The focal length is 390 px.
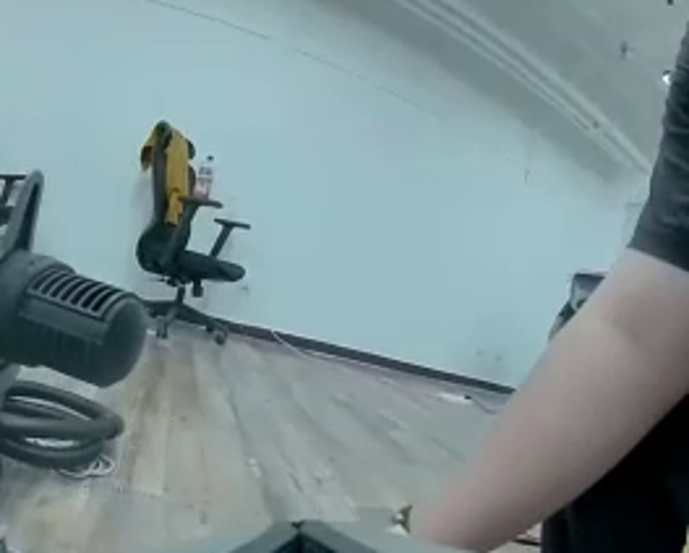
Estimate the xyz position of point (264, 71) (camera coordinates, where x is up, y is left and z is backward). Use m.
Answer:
(1.493, 0.539, -2.701)

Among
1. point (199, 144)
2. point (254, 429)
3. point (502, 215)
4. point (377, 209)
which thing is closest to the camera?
point (254, 429)

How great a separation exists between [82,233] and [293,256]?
1.463 m

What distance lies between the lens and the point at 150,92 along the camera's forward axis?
2382 mm

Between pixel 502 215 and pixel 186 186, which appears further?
pixel 502 215

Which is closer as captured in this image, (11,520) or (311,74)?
(11,520)

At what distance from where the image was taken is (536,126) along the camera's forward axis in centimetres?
380.9

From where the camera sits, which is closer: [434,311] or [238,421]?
[238,421]

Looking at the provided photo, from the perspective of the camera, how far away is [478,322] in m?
3.552

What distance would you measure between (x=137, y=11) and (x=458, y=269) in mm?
3188

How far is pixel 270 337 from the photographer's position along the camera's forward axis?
2783mm

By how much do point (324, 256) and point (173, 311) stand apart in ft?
4.024

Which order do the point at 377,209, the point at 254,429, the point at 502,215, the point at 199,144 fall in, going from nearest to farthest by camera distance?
the point at 254,429 → the point at 199,144 → the point at 377,209 → the point at 502,215

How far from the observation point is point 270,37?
2.704 m

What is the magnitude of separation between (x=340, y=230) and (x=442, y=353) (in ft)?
4.653

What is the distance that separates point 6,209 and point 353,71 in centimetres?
261.0

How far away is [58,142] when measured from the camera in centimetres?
215.2

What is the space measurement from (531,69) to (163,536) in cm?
389.2

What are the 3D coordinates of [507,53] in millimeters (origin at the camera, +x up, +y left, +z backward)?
(1842, -1352, -3029)

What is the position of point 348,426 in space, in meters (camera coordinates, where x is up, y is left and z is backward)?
(-0.532, -0.022, -1.338)

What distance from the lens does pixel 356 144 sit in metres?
3.004

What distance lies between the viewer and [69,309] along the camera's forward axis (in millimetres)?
158

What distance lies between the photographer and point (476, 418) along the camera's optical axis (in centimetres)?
208.0
